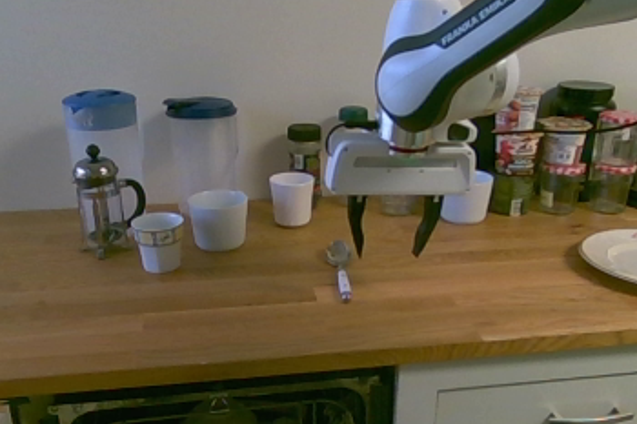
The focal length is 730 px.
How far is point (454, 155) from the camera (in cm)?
95.9
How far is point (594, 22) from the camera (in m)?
0.668
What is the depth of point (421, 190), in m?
0.977
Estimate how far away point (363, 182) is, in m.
0.958
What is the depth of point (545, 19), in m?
0.656
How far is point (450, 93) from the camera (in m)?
0.750
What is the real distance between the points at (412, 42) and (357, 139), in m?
0.193
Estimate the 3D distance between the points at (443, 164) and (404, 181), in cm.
5.5
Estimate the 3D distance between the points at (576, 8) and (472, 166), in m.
0.332
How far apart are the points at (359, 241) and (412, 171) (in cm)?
12.0
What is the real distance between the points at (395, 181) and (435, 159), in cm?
6.0
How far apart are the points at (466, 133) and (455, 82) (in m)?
0.206
